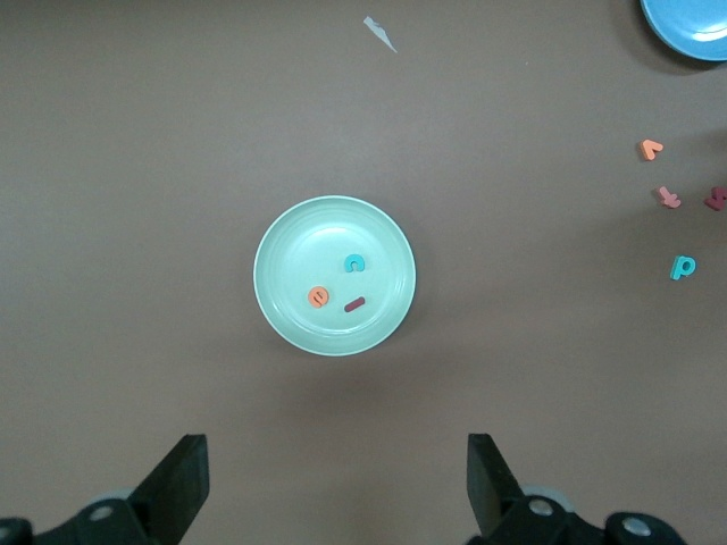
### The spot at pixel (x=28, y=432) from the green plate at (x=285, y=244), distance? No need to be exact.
43 cm.

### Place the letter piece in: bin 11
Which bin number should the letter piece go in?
Bin 11

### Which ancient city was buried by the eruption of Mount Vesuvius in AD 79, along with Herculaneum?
Pompeii

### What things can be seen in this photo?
Two plates, several small colourful letter-like pieces, a white scrap and two dark gripper fingers on a grey-brown surface.

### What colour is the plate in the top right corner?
Blue

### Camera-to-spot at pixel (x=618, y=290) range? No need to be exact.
57 cm.

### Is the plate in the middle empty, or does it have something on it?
It has a few small pieces on it.

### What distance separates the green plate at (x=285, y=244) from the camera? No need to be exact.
54 cm.

